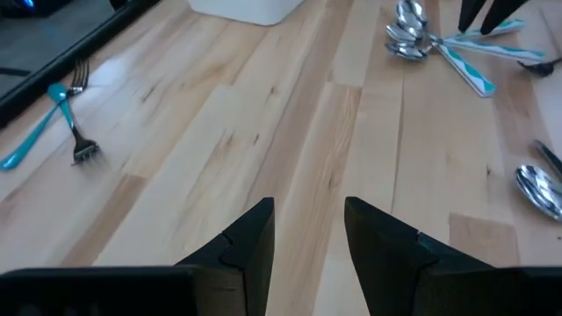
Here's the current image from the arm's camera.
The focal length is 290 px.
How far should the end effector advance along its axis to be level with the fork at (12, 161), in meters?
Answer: It's 0.18 m.
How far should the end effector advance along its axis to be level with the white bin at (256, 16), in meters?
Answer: It's 0.39 m.
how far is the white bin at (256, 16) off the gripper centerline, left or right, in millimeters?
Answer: I'd say 53 mm to the left.
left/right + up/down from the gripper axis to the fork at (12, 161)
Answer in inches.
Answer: It's 12 in to the left and 2 in down.
